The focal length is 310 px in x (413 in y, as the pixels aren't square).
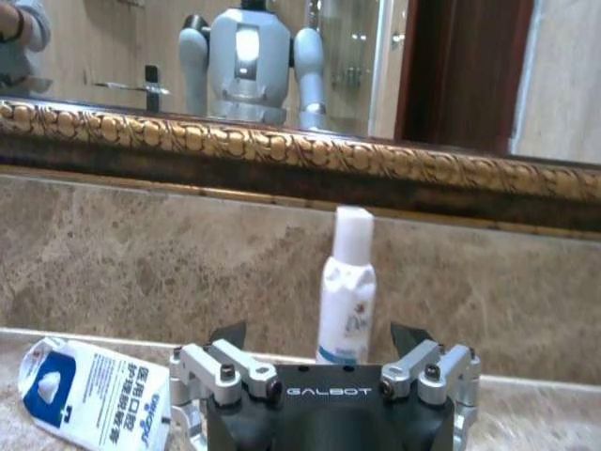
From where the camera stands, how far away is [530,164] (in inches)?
11.44

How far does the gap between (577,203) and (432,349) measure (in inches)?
10.39

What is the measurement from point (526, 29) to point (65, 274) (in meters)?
0.879

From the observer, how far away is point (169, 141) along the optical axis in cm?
28.5

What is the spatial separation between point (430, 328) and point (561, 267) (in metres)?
0.144

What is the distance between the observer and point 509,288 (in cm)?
32.1

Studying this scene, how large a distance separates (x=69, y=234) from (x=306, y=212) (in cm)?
24.4

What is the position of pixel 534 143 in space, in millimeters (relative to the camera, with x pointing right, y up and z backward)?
(486, 140, -637)

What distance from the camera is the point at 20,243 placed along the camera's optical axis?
12.26 inches

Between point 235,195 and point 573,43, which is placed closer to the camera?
point 235,195

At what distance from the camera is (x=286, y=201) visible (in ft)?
1.006

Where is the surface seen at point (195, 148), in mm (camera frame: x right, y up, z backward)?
(-101, 59, -287)

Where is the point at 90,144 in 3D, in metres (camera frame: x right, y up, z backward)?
(-0.205, 0.064, -0.292)

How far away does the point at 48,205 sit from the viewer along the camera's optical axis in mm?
306

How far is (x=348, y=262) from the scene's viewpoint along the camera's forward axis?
0.216 metres

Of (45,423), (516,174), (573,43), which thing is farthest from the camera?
(573,43)

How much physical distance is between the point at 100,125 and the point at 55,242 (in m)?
0.109

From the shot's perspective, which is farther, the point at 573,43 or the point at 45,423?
the point at 573,43

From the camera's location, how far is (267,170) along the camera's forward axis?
0.295 metres

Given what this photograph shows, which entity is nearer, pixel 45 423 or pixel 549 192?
pixel 45 423

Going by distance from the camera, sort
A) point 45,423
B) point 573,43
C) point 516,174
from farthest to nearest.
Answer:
point 573,43 > point 516,174 > point 45,423

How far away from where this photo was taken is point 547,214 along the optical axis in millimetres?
306

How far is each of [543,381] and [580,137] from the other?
433 millimetres
